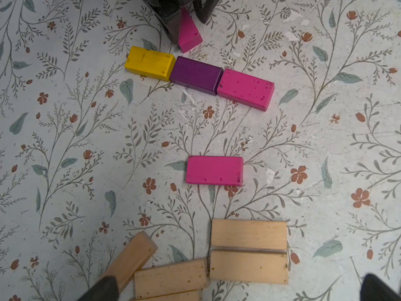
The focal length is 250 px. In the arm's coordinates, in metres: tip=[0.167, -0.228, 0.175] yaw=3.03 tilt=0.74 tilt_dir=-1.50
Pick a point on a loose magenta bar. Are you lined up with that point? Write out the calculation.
Loose magenta bar: at (214, 170)
Where the gripper would land if lowered vertically: (263, 244)
Offset right in the image ≈ -0.049 m
Offset up in the image ≈ 0.070 m
Image right, in the arm's axes = (cos(yaw), sin(yaw)) = (cos(3.03), sin(3.03)) = (-0.994, 0.111)
Image up, in the arm's axes = (-sin(yaw), cos(yaw)) = (-0.111, -0.994)
Move = offset right × image right + offset up × image up = -0.049 × (-0.994, 0.111) + 0.070 × (-0.111, -0.994) = (0.041, -0.075) m
New position = tip + move = (0.167, -0.228) + (0.041, -0.075) = (0.208, -0.303) m
Distance to move = √(0.041² + (-0.075)²) = 0.085 m
Lined up (within 0.02 m)? 0.085 ≥ 0.02, so no
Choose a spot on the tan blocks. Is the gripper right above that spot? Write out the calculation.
Tan blocks: at (249, 257)
Where the gripper would land if lowered vertically: (263, 244)
Offset right in the image ≈ -0.015 m
Offset up in the image ≈ -0.011 m
Image right, in the arm's axes = (cos(yaw), sin(yaw)) = (cos(3.03), sin(3.03)) = (-0.994, 0.111)
Image up, in the arm's axes = (-sin(yaw), cos(yaw)) = (-0.111, -0.994)
Move = offset right × image right + offset up × image up = -0.015 × (-0.994, 0.111) + (-0.011) × (-0.111, -0.994) = (0.016, 0.009) m
New position = tip + move = (0.167, -0.228) + (0.016, 0.009) = (0.183, -0.219) m
Distance to move = √(0.016² + 0.009²) = 0.018 m
Lined up (within 0.02 m)? 0.018 < 0.02, so yes
